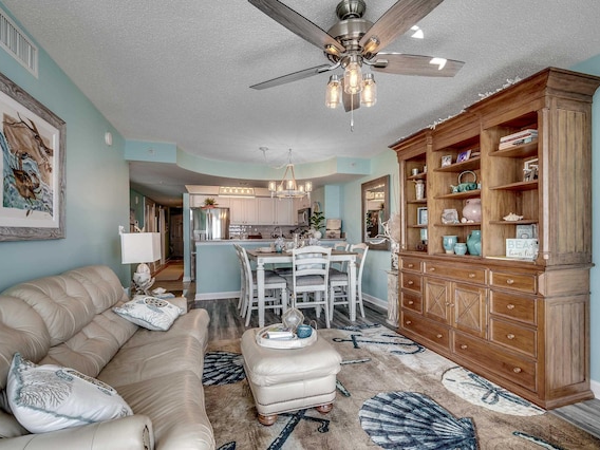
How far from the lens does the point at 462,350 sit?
113 inches

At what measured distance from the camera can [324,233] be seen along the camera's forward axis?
696 centimetres

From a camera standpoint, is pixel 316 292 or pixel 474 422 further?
pixel 316 292

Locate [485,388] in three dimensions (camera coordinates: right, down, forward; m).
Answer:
(1.46, 1.28, 2.44)

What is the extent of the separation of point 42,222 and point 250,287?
246 cm

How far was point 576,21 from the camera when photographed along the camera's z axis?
1942 mm

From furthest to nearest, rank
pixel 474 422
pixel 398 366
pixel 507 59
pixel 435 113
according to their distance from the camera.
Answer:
pixel 435 113
pixel 398 366
pixel 507 59
pixel 474 422

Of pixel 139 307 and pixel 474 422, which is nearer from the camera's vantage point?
pixel 474 422

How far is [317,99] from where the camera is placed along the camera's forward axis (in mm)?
3108

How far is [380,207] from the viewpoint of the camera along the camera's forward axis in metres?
5.26

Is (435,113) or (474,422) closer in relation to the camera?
(474,422)

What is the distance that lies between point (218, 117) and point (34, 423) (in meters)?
3.17

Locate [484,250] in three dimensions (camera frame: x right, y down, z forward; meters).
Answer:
(1.62, 0.23, 2.72)

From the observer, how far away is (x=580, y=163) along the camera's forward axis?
7.54 feet

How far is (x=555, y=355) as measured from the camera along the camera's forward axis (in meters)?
2.19

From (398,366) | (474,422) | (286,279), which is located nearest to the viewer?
(474,422)

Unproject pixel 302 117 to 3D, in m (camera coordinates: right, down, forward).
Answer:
(0.03, -1.24, 3.60)

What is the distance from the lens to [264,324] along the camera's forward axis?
164 inches

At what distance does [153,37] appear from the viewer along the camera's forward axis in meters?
2.10

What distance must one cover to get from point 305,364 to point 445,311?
177 centimetres

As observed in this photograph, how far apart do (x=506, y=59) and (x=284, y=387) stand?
2.89 meters

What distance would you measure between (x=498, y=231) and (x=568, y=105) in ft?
3.61

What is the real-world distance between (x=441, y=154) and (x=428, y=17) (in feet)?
5.82
